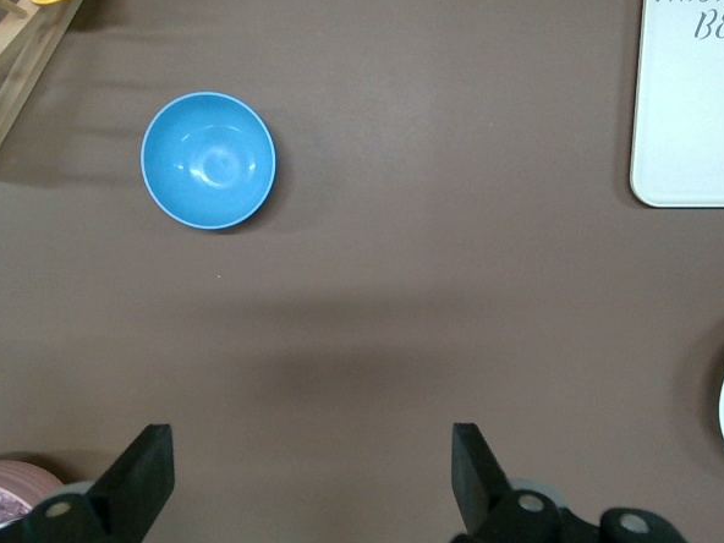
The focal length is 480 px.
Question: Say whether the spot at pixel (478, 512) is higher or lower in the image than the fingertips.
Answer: lower

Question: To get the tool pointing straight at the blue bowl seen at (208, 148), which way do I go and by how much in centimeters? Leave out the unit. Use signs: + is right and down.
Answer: -13.5, -14.5

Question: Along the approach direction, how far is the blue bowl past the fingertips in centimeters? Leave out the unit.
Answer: 35.5

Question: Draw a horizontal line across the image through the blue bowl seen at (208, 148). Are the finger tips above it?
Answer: no

